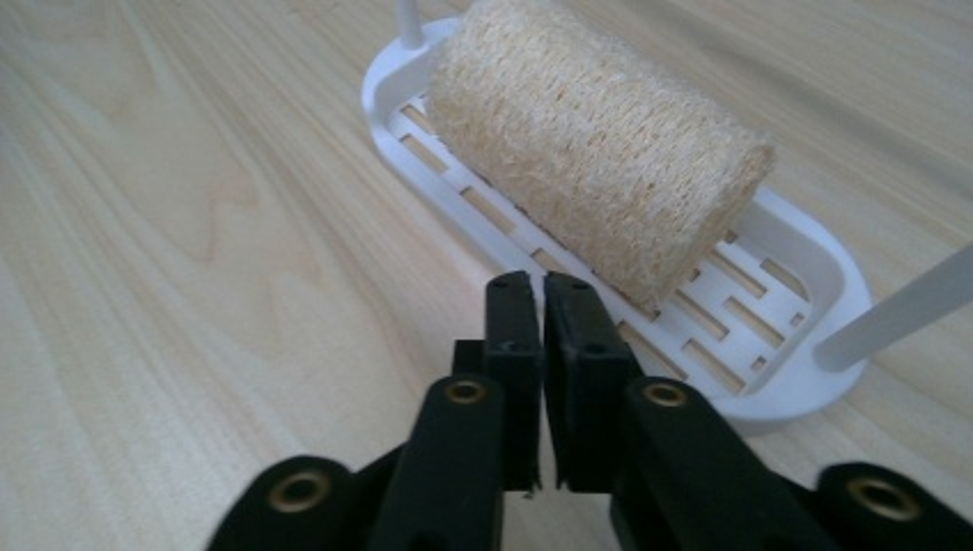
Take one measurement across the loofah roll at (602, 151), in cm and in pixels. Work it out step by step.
True span ≈ 8.1 cm
Endpoints: (447, 40), (720, 235)
Apparent span = √((720 - 447)² + (235 - 40)²) = 335 px
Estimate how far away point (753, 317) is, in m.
0.13
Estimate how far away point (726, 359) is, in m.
0.13
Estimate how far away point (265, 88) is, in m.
0.19
